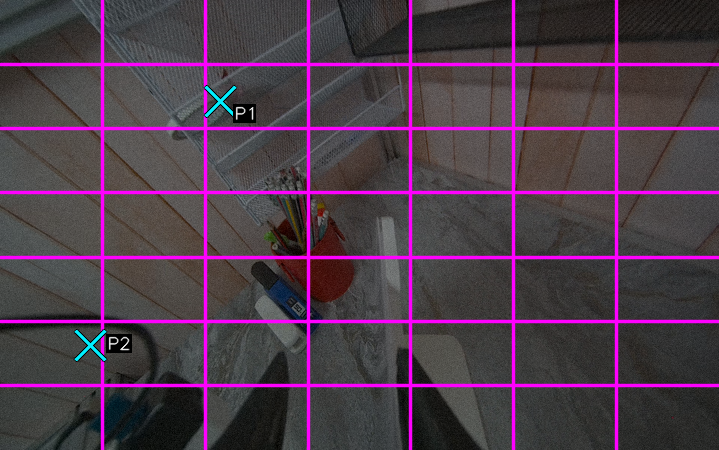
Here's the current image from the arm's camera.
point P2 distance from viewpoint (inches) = 17.5
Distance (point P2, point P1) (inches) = 18.4
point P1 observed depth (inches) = 13.5
